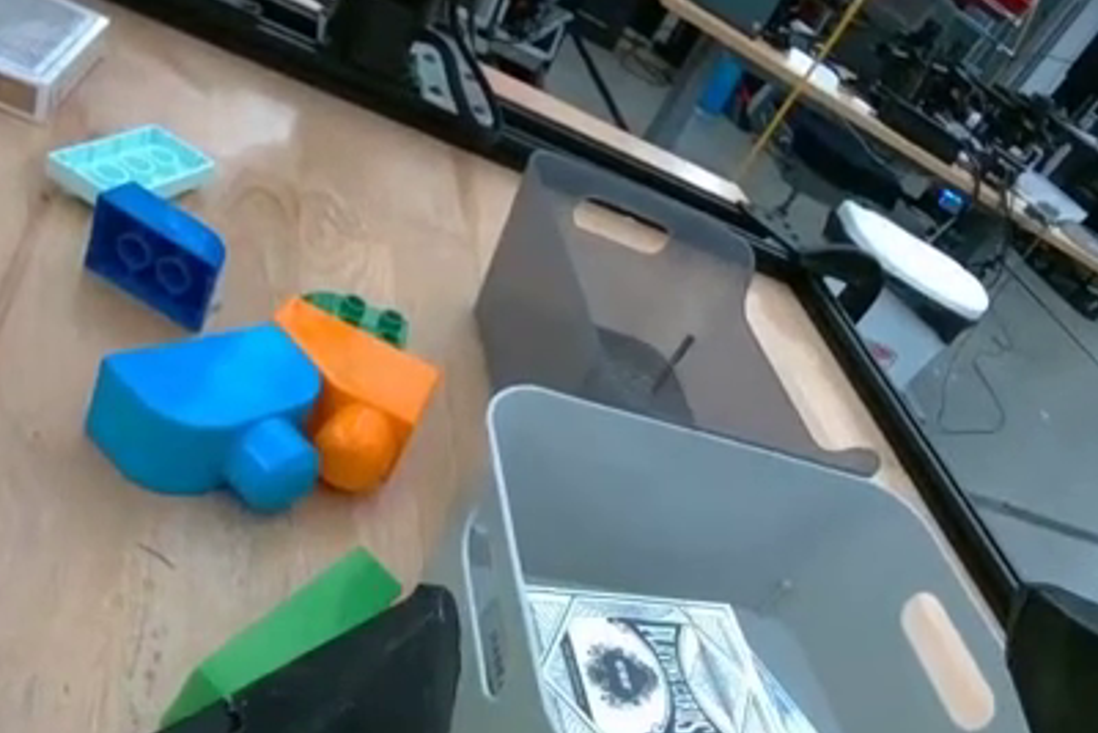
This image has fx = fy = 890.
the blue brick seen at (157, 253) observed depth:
323 millimeters.
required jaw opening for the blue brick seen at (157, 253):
49 millimeters.
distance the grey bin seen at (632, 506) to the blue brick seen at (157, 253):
197 millimeters.
